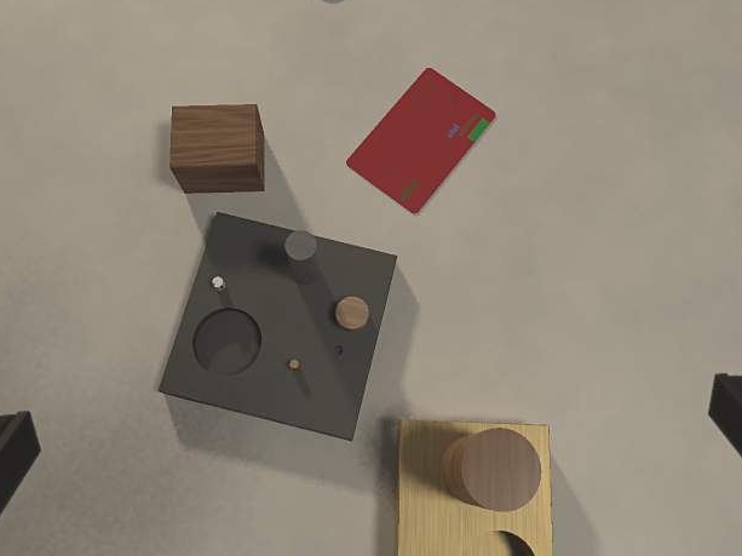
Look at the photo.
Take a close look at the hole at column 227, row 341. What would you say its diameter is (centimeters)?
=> 4
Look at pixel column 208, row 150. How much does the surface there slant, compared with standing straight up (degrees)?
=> 90
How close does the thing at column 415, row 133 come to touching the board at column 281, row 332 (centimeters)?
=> 3
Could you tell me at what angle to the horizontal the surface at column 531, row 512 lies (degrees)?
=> 0
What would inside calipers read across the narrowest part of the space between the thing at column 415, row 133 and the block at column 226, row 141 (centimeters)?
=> 5
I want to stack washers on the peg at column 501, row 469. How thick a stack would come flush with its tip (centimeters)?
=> 6
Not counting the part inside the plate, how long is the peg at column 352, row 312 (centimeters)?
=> 1
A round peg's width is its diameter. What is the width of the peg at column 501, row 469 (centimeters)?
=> 3
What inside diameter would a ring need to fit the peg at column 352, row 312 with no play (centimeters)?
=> 2
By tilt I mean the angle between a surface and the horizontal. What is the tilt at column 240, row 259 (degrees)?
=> 0
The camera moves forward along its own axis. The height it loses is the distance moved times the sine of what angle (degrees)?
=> 74
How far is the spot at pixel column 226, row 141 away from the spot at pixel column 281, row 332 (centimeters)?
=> 11
